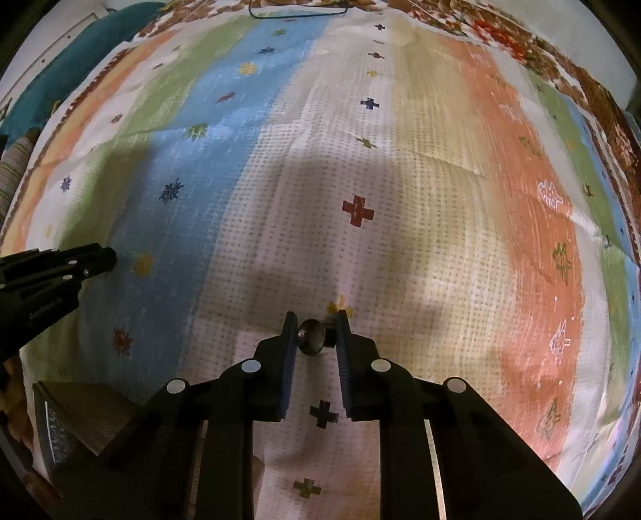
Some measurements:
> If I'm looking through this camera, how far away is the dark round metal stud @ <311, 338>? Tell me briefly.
0.117 m.
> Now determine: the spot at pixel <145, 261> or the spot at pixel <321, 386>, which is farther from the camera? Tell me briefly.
The spot at pixel <145, 261> lies farther out.
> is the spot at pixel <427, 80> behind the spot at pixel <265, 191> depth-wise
yes
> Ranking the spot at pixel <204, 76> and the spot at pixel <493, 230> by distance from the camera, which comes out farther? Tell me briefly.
The spot at pixel <204, 76>, it's more distant.
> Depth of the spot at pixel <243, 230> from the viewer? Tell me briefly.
It's about 0.142 m away.
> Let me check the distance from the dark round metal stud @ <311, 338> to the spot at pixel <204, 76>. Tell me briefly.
That's roughly 0.301 m.
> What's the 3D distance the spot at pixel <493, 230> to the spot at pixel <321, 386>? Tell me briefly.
That's roughly 0.147 m.
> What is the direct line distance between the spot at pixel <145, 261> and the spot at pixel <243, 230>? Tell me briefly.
It's about 0.078 m.
